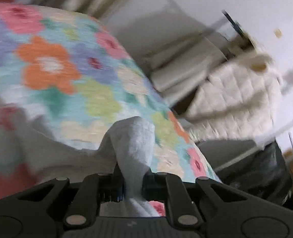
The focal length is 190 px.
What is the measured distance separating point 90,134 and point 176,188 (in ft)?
0.94

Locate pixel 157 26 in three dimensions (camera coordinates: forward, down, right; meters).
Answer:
(1.214, -0.643, 0.086)

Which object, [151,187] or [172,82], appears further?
[172,82]

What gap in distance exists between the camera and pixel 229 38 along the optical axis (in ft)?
3.20

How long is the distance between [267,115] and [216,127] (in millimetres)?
311

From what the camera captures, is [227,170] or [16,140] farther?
[227,170]

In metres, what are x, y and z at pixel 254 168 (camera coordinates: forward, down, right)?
(1.091, 0.321, 0.722)

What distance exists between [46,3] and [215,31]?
3.014 feet

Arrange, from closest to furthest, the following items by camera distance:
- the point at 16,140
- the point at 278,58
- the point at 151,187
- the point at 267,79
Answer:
the point at 151,187, the point at 16,140, the point at 267,79, the point at 278,58

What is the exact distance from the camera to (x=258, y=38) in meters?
1.08

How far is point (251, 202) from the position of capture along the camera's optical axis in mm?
66

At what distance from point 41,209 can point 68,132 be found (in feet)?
0.87

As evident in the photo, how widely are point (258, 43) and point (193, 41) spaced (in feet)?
1.24

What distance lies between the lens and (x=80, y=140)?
1.045 ft

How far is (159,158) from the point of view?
50.4 cm

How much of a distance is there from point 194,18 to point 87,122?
1138 millimetres

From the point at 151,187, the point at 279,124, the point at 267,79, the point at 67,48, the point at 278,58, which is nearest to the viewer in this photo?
the point at 151,187

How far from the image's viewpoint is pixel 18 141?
21.8 centimetres

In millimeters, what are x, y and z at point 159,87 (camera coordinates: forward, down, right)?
(1005, -168, 67)

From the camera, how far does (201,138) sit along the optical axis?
3.172 feet

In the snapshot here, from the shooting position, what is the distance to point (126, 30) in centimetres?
125.5

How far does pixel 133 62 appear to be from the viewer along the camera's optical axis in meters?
0.74
